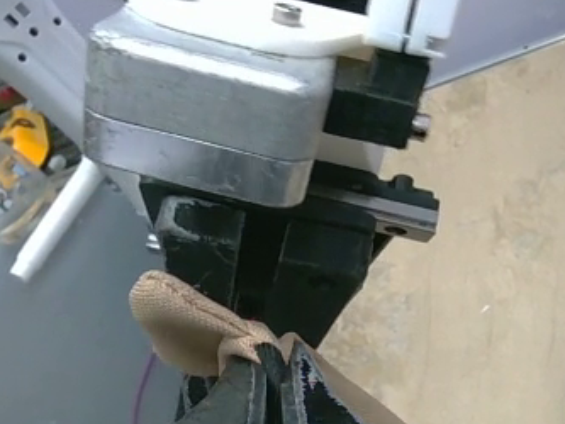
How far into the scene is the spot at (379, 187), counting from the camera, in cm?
The spot at (379, 187) sits about 17.5cm away.
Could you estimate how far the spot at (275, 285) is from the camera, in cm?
I'd say 17.1cm.
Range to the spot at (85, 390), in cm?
About 65.5cm from the camera.
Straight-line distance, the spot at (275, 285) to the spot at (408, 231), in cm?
It's about 3.8cm.
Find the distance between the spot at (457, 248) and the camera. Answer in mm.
That's 548mm.
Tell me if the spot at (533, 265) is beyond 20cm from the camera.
Yes
